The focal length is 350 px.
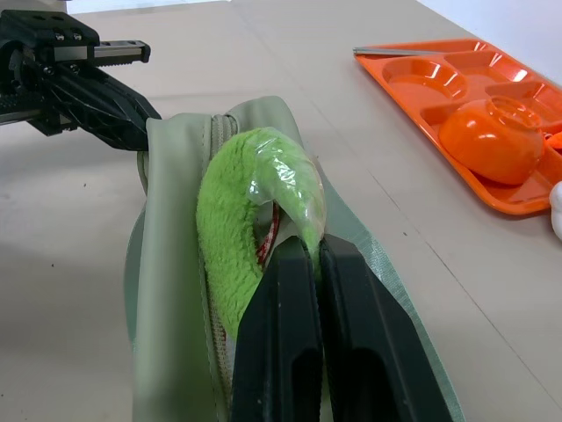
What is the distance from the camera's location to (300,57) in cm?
50.7

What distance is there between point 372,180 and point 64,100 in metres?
0.265

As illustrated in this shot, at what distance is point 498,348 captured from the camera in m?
0.241

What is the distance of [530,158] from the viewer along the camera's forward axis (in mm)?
315

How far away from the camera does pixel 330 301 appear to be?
0.070 metres

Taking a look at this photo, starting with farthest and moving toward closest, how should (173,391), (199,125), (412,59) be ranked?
(412,59), (199,125), (173,391)

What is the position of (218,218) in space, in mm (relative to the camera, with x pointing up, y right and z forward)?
(-3, -19, 112)

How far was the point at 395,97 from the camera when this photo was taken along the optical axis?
413 millimetres

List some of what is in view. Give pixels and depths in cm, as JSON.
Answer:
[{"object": "keychain", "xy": [238, 229], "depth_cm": 11.0}]

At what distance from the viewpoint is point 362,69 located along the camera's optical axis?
1.614ft

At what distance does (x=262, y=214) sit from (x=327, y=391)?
0.191 ft

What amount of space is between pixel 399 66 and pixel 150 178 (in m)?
0.447

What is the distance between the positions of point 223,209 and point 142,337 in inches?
1.76

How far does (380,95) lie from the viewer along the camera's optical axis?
0.450 m

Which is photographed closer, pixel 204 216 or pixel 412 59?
pixel 204 216

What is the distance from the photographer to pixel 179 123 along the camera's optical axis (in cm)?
14.8

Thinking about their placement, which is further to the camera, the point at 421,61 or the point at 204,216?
the point at 421,61

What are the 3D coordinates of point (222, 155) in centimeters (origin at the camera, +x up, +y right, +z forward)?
(1.9, -1.8, 11.6)
